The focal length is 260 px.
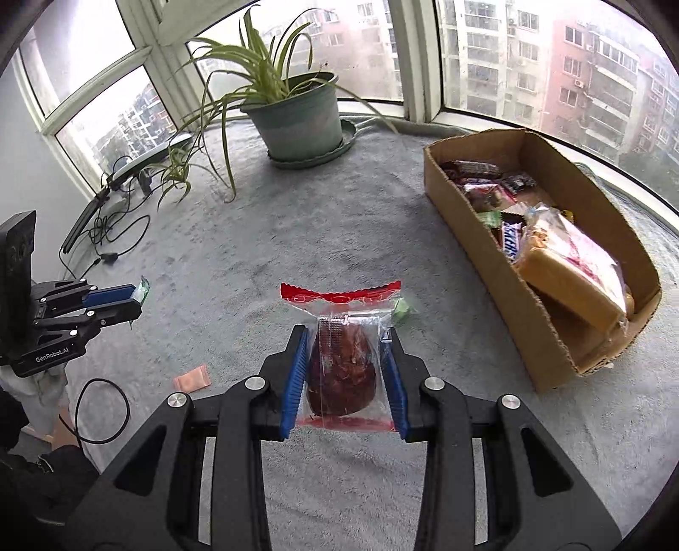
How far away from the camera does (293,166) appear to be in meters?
0.368

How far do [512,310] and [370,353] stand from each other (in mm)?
137

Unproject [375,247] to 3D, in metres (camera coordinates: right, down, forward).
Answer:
(0.034, -0.020, 0.260)

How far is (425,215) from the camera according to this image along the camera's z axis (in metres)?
0.270

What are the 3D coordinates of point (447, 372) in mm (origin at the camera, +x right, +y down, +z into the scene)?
(81, 81, 178)

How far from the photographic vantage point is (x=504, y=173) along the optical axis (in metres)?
0.277

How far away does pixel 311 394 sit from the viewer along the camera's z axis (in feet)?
0.325

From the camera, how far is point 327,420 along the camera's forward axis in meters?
0.096

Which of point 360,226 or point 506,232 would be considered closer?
point 506,232

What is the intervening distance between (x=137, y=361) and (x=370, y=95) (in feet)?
1.890

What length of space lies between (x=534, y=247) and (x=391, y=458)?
7.15 inches

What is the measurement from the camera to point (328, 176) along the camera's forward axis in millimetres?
345

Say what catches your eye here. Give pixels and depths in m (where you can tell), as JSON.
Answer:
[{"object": "clear red-edged packet", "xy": [342, 369]}, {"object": "pink sachet", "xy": [192, 377], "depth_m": 0.215}, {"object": "small green wrapper", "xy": [402, 312]}]

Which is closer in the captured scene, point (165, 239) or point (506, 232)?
point (506, 232)

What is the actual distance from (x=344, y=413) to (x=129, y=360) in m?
0.320

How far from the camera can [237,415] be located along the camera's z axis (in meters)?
0.062

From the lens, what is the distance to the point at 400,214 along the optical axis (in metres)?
0.278

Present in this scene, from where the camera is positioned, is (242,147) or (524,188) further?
(242,147)
